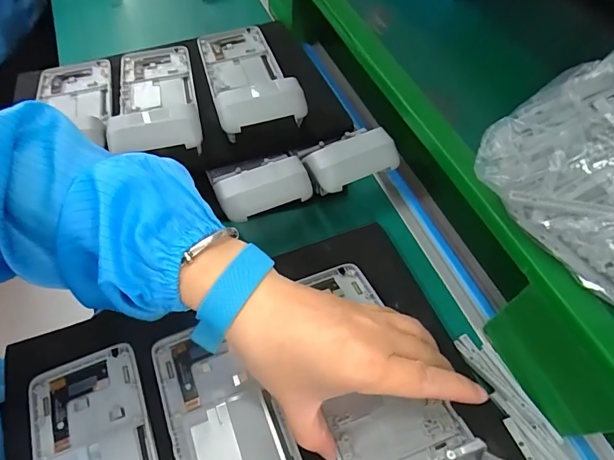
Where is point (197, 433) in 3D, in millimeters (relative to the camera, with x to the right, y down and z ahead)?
(-78, 144, 288)

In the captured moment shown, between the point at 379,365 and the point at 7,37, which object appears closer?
the point at 379,365

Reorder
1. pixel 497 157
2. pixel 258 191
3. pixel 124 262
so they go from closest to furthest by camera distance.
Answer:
1. pixel 124 262
2. pixel 497 157
3. pixel 258 191

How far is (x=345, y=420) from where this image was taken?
27.2 centimetres

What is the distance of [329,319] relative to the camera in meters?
0.231

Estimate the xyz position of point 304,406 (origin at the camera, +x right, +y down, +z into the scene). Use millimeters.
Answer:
(-2, 101, 240)

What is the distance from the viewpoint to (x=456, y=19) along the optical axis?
1.535 feet

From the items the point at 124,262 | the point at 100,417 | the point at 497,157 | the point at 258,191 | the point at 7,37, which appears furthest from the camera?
the point at 7,37

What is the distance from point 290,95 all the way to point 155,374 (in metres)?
0.259

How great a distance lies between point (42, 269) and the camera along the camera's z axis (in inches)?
10.12

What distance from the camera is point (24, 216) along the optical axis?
22.3 centimetres

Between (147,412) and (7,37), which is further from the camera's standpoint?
(7,37)

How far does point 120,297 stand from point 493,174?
0.231 m

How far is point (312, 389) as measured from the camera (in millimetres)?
228

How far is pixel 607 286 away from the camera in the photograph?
0.251 m

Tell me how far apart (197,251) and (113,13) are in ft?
2.023

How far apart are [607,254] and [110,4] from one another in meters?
0.720

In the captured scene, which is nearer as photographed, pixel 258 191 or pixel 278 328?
pixel 278 328

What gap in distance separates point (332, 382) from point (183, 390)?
0.439 ft

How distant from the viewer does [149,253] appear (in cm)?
22.2

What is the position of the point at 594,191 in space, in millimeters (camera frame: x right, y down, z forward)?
(173, -23, 271)

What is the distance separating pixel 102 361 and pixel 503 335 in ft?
1.009

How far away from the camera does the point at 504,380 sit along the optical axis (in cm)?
32.7
